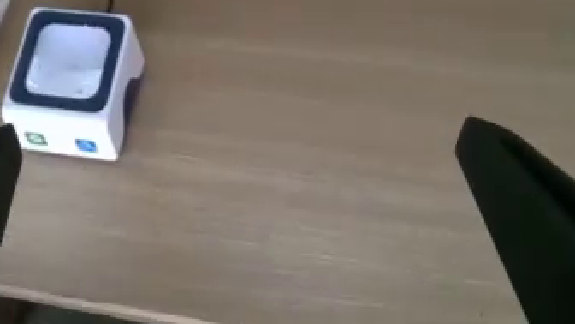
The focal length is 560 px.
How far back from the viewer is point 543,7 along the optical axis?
23.47 inches

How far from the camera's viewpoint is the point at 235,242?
45.2 cm

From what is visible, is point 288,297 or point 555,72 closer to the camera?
point 288,297

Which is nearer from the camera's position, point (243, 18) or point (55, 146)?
point (55, 146)

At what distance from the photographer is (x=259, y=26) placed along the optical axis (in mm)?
559

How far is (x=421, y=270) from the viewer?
1.503 feet

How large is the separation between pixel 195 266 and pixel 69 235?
0.11 m

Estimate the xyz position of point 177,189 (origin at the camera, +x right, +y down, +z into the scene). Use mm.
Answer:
(-94, 23, 468)

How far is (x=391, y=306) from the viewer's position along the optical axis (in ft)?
1.45

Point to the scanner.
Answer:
[72,86]

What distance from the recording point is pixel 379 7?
58.3cm

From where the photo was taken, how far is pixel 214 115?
0.51m

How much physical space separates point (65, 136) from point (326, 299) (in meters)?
0.25

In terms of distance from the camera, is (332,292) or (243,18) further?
(243,18)

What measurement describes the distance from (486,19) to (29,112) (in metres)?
0.44

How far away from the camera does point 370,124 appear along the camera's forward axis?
51.5 cm

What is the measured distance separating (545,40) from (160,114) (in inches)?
14.55

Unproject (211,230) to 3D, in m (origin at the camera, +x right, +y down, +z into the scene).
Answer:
(-0.063, 0.056, 0.455)
